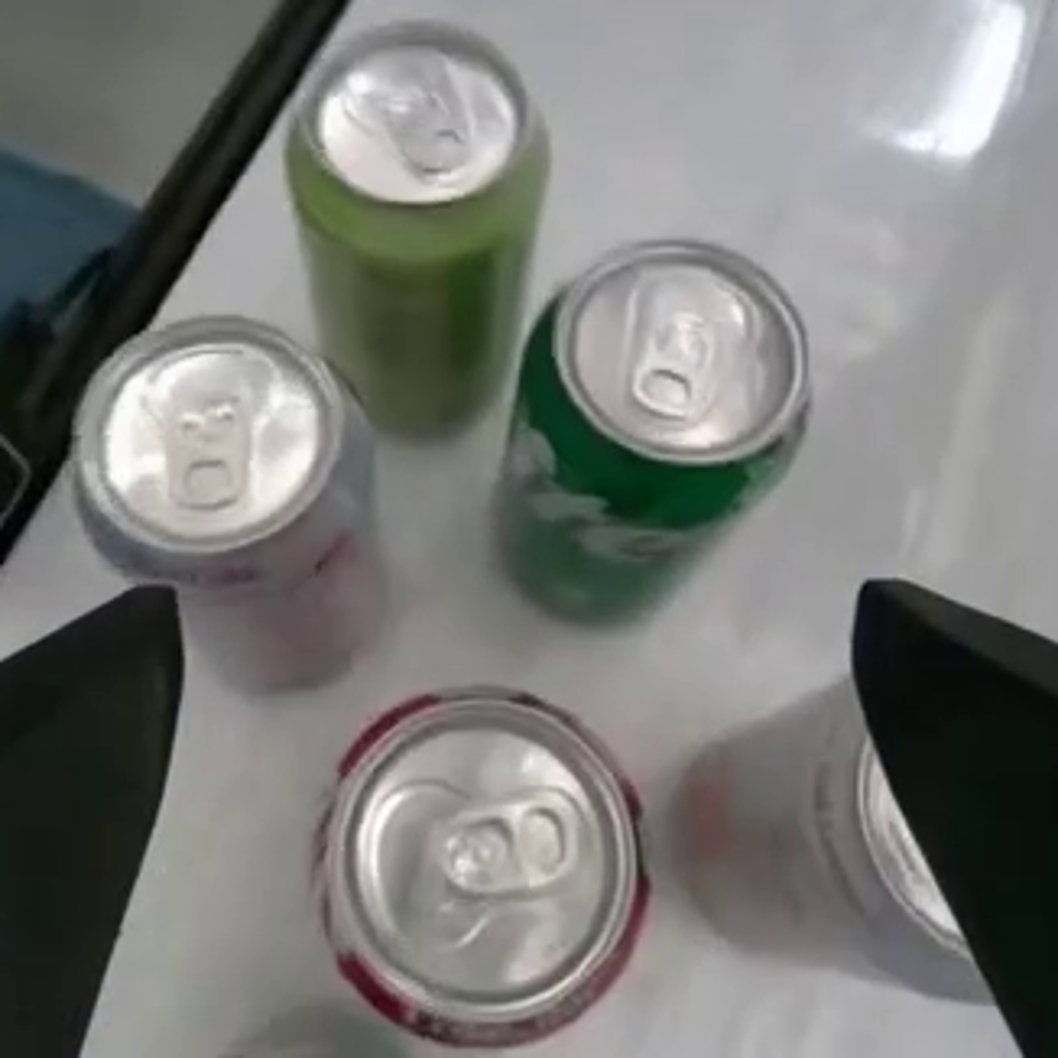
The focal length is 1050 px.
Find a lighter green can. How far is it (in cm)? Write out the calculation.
Position in the image: (423, 219)
Edge pixels: (293, 208), (529, 249)
Size in the image = sqrt((529 - 293)^2 + (249 - 208)^2) = 240 px
Actual size ≈ 5.9 cm
Depth = focal length * actual size / size in the image = 1050 * 5.9 / 240 = 25.8 cm
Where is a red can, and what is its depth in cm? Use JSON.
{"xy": [481, 864], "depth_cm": 18.8}
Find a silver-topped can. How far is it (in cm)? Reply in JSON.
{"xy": [225, 504], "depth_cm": 21.3}
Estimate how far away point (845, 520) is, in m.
0.343
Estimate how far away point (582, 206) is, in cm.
39.1
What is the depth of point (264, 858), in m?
0.304
